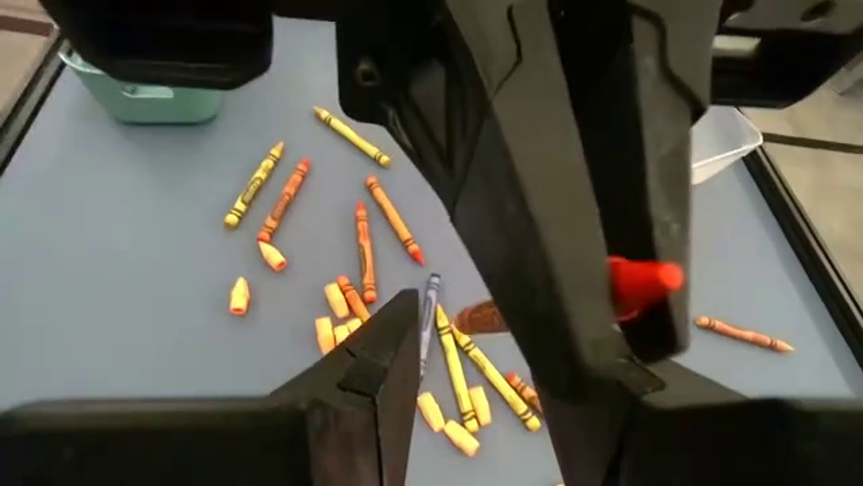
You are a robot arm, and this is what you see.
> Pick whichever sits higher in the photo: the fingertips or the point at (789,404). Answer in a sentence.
In the photo, the fingertips appear higher than the point at (789,404).
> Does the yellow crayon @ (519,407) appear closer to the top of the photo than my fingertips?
No.
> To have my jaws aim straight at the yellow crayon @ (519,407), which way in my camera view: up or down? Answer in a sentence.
In the wrist camera frame, the gripper points at the yellow crayon @ (519,407) by going down.
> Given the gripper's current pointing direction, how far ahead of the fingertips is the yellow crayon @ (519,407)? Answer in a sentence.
Along the tool axis, the yellow crayon @ (519,407) sits beyond the tool tip by 14.9 centimetres.
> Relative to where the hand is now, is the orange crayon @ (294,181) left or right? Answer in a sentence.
To reach the orange crayon @ (294,181), the hand has to go left.
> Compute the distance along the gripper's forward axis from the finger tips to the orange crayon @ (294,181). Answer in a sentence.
Along the gripper's pointing direction, the orange crayon @ (294,181) lies ahead of the fingertips by 25.7 centimetres.
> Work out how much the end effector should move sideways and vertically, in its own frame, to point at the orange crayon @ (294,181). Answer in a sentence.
In the gripper's frame, pointing the fingers straight at the orange crayon @ (294,181) calls for a shift of 12.2 centimetres left and 2.5 centimetres down.
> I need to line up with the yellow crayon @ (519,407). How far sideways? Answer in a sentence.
In the left-right direction, the yellow crayon @ (519,407) is displaced from the claw by 5.2 centimetres right.
